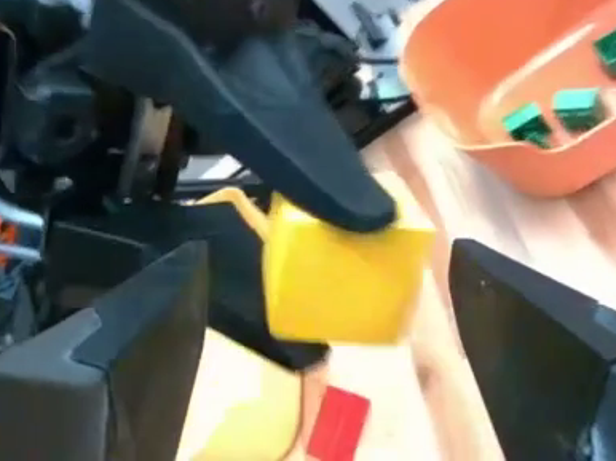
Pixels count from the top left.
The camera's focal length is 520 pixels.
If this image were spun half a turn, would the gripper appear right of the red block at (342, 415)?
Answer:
yes
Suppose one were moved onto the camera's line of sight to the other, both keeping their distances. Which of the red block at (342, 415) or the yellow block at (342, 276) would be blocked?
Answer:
the red block
